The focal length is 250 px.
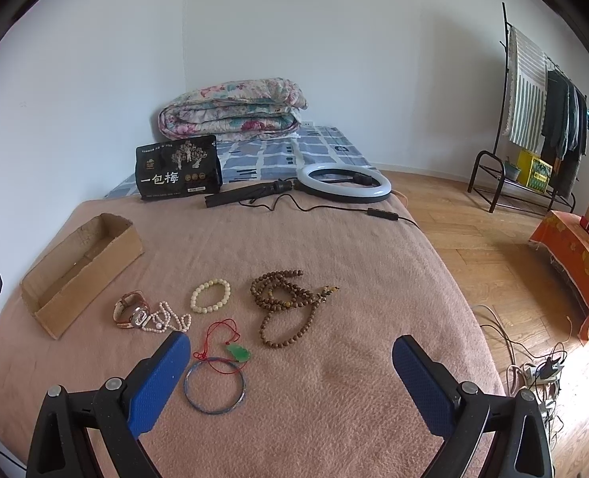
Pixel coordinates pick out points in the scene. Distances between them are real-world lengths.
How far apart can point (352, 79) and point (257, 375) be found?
173.3 cm

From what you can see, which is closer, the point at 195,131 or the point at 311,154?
the point at 311,154

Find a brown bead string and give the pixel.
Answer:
(287,304)

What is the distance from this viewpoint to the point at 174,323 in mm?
281

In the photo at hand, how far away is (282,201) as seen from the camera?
0.558m

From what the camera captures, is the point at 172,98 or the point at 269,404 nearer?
the point at 269,404

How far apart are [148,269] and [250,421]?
0.305 meters

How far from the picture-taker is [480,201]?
1.458 metres

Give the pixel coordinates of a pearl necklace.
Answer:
[168,321]

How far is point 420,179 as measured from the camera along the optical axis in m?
1.659

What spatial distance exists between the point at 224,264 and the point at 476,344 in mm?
405

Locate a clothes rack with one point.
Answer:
[505, 66]

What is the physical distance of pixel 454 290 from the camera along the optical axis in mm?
340

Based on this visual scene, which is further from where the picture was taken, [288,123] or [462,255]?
[288,123]

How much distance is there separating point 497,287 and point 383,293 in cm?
84.6

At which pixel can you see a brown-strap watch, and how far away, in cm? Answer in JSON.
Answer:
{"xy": [130, 310], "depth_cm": 29.2}

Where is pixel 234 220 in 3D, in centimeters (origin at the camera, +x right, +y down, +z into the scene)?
(-12.3, -3.9, 49.0)

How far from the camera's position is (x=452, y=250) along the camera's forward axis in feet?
3.134

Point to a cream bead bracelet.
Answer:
(210, 296)

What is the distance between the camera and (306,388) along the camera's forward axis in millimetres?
220

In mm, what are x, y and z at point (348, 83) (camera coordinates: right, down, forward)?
(363, -1062, 1384)

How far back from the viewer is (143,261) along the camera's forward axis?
1.260 ft

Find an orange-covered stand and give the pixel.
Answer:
(573, 256)
